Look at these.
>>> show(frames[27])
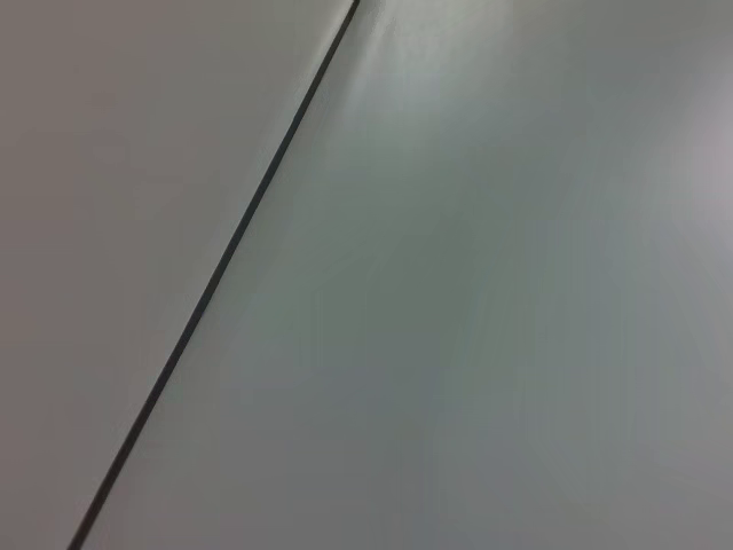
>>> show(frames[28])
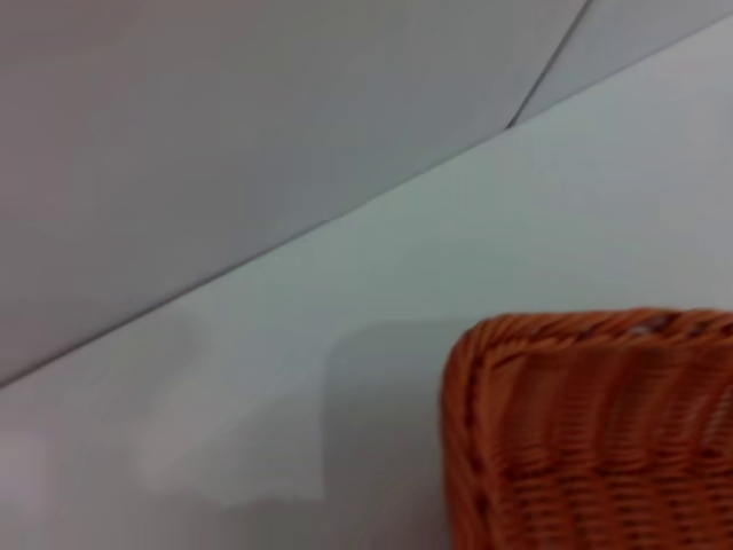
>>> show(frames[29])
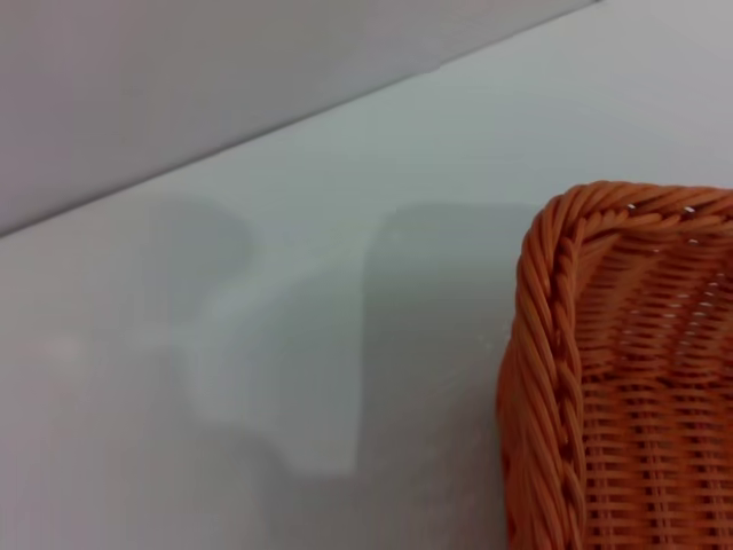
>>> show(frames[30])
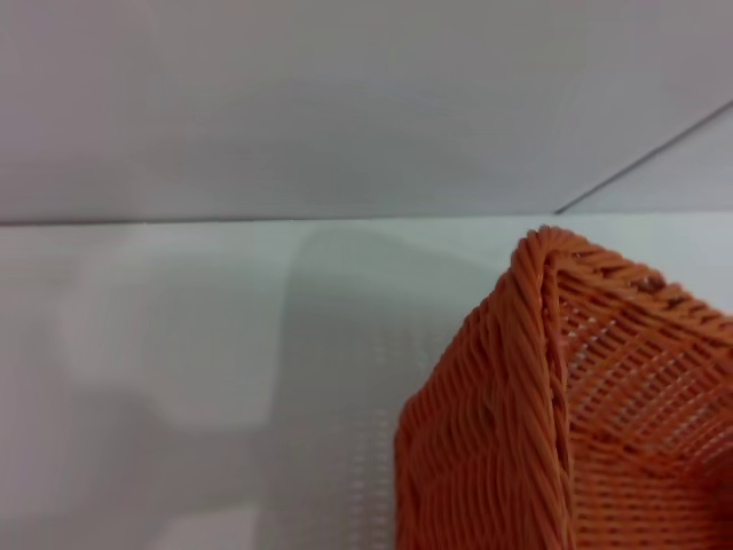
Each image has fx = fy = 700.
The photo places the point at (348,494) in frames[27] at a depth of 11.7 inches.
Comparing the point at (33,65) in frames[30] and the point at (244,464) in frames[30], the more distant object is the point at (244,464) in frames[30].
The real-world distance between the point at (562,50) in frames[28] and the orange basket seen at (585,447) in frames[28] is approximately 7.9 inches.
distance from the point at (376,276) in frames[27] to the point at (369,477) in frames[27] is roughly 4.0 inches
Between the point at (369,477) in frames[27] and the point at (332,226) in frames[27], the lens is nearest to the point at (369,477) in frames[27].
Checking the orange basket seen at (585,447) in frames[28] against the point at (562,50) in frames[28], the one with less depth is the orange basket seen at (585,447) in frames[28].
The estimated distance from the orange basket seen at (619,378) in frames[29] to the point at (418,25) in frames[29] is 6.5 inches.
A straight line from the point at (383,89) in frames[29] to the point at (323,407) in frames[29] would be 5.8 inches long.
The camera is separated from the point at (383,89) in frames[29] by 12.6 inches.
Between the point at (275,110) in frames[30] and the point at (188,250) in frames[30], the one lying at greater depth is the point at (188,250) in frames[30].
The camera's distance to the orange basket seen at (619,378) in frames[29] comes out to 11.2 inches.
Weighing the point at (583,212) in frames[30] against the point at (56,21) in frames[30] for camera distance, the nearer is the point at (56,21) in frames[30].
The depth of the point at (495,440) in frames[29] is 10.6 inches.
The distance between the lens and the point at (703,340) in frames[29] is 11.1 inches.
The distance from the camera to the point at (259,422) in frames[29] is 10.1 inches.
